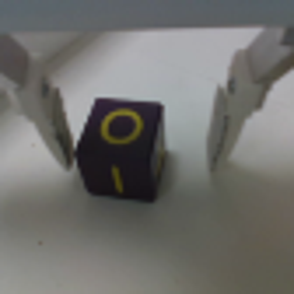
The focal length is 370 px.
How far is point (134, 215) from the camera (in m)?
0.17
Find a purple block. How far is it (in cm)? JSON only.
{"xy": [120, 148], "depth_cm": 15.2}
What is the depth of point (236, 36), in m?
0.26
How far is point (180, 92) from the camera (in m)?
0.22
